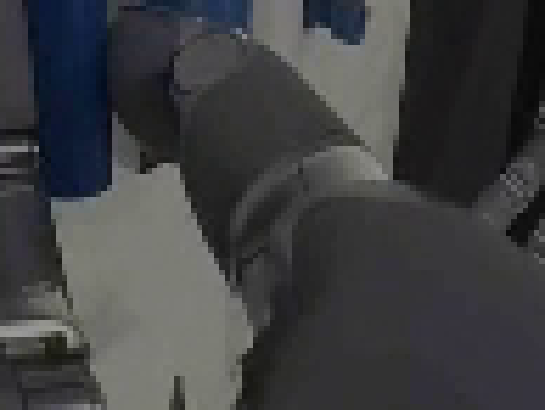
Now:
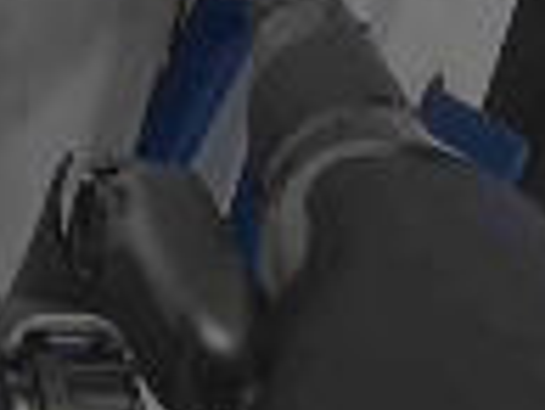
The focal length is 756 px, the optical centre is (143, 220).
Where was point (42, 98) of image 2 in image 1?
out of view
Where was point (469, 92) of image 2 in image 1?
out of view
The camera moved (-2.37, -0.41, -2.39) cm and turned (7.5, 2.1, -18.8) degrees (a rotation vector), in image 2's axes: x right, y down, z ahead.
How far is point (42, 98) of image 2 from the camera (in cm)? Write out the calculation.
Same point in image 1: out of view, so can't triangulate
Estimated depth ~ 15.3 cm
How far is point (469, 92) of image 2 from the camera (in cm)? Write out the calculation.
Same point in image 1: out of view, so can't triangulate
Estimated depth ~ 34.2 cm
